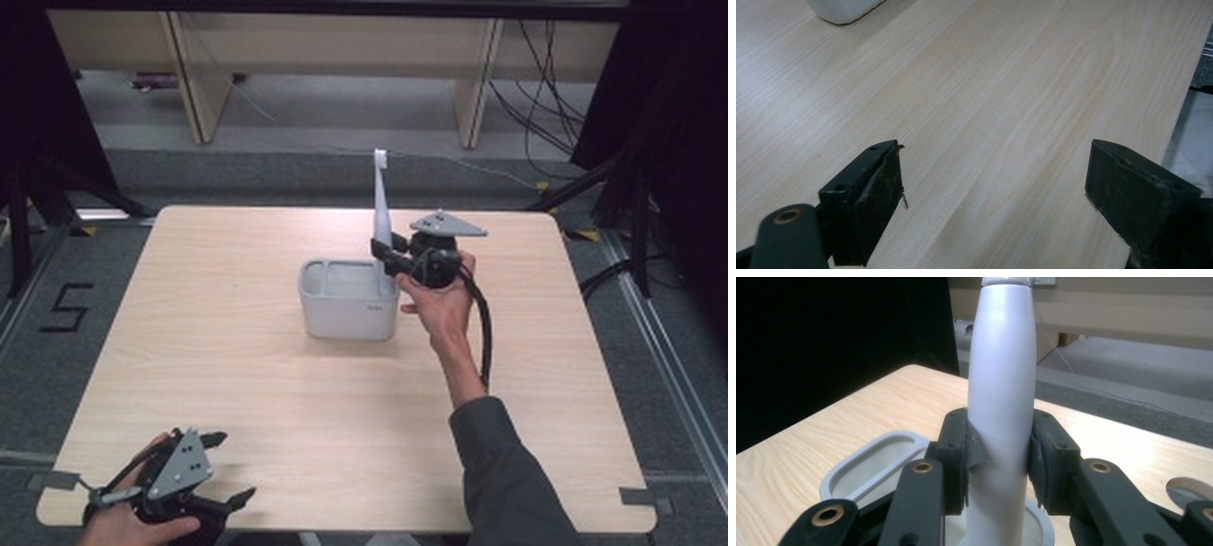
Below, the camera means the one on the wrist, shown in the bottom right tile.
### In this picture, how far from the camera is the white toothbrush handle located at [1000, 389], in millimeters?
I'd say 82 millimeters.

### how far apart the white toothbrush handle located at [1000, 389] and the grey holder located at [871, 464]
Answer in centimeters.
Best guess: 15.0 centimeters.

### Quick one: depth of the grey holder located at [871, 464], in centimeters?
The depth is 19.2 centimeters.

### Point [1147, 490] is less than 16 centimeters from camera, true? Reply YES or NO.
NO

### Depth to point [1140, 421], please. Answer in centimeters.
Point [1140, 421] sits about 130.4 centimeters away.

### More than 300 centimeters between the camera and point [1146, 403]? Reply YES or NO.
NO

